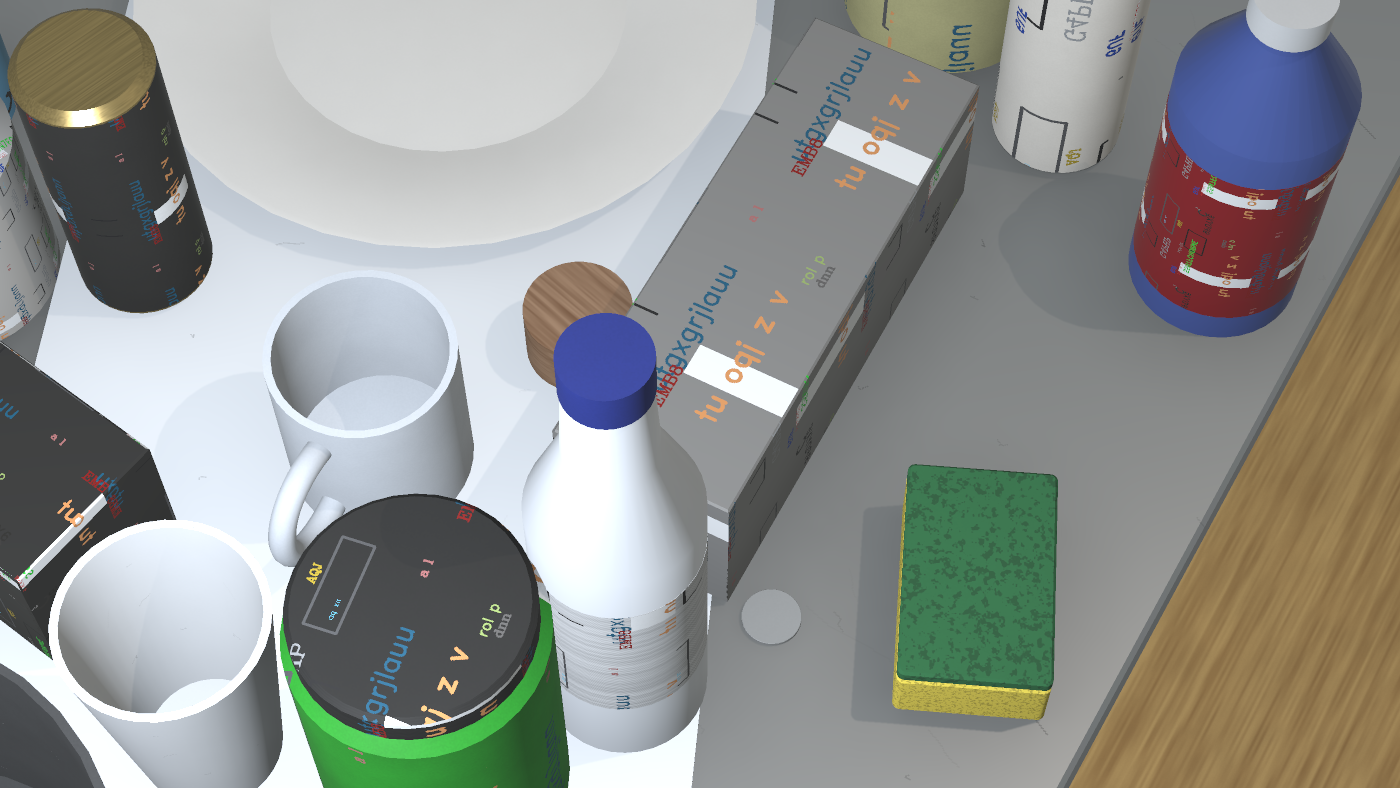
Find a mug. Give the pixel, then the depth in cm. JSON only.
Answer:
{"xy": [358, 382], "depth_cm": 102.7}

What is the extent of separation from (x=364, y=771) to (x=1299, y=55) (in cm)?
40.3

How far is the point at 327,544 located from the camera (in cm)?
83.4

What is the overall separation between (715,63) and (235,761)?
0.360 meters

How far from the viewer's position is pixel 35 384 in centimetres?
94.9

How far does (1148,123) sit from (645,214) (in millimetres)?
213

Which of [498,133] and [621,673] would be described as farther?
[498,133]

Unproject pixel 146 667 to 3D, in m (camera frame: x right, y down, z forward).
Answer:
(-0.197, 0.097, 0.939)

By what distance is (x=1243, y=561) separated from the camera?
178.2 cm

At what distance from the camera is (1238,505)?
180.3 cm

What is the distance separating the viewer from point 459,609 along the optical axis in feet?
2.699

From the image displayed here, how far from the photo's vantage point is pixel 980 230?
42.05 inches

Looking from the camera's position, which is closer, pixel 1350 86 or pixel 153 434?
pixel 1350 86

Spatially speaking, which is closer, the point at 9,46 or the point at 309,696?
the point at 309,696

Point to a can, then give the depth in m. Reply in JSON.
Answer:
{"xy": [112, 158], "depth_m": 0.953}

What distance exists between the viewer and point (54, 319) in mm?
1046

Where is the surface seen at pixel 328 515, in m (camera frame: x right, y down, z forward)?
(-0.138, 0.045, 0.977)

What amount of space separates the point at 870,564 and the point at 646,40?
0.837 feet

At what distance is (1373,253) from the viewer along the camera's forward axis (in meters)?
1.904
